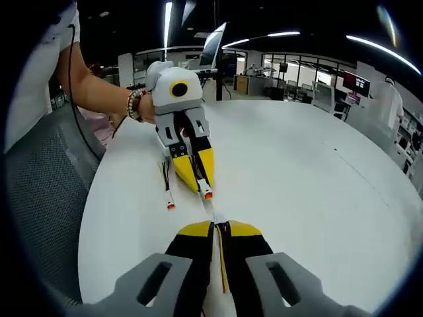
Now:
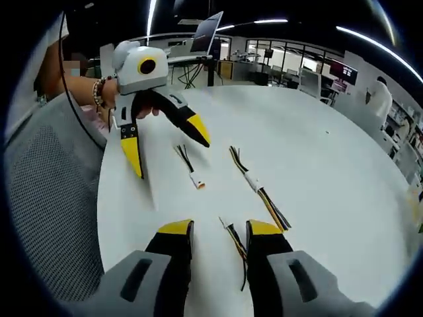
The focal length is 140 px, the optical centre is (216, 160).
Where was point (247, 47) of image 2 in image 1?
[263, 61]
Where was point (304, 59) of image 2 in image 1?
[318, 72]
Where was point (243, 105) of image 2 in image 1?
[244, 121]
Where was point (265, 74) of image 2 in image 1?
[280, 89]
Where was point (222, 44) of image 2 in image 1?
[238, 58]
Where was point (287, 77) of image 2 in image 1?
[303, 92]
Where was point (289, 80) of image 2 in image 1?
[304, 95]
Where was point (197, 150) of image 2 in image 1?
hidden
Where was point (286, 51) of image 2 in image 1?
[301, 65]
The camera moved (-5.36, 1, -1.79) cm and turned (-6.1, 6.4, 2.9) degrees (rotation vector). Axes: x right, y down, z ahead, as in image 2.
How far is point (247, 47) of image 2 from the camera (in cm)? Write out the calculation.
Same point in image 1: (263, 61)
Lens distortion: too large to triangulate
Depth by eye ≈ 434.4 cm
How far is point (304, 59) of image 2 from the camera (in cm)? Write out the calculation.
Same point in image 1: (318, 72)
Lens distortion: too large to triangulate
Depth by eye ≈ 338.1 cm
